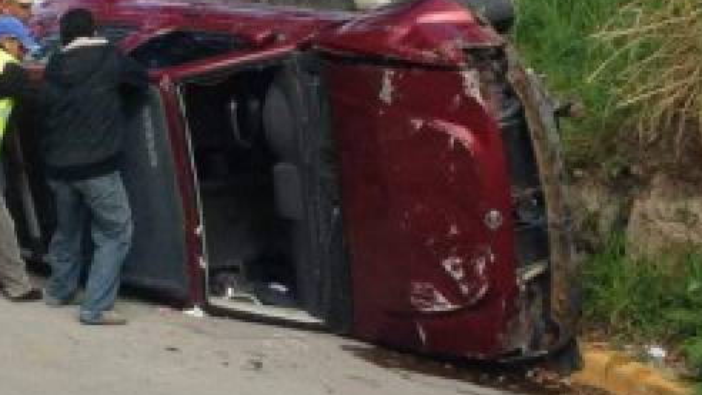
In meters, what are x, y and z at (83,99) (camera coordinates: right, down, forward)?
(-1.35, -0.50, 9.39)

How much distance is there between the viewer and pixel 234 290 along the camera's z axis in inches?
393

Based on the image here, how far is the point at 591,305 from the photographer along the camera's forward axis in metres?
9.67

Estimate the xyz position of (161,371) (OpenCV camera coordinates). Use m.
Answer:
(-0.87, 0.80, 8.60)

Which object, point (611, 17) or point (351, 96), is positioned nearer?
point (351, 96)

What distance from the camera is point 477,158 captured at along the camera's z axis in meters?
8.46

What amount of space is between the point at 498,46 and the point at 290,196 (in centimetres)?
137

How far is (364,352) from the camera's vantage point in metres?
9.27

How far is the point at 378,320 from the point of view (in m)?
9.10

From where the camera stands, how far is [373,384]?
8630 mm

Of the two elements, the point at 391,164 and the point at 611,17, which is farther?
the point at 611,17

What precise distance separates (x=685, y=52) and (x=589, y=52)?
4.49ft

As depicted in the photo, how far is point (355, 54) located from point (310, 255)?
3.70ft

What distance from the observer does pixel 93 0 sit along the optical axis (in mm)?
10751

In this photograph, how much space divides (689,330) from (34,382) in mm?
3162

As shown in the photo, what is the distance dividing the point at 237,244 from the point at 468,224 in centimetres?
194

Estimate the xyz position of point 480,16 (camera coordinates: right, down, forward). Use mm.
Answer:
(613, -864, 8952)

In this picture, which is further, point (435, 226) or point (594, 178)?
point (594, 178)

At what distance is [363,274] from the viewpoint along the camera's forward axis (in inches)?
359

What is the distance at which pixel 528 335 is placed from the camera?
8.72 meters

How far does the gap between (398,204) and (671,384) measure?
147cm
